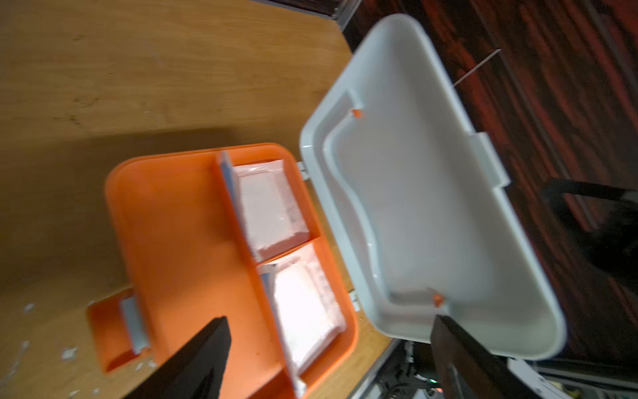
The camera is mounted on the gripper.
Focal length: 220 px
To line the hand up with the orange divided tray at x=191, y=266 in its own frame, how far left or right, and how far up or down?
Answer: Shift 4.5 in left and 1.6 in down.
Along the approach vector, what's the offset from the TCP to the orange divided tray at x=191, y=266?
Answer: Still 3.2 in.
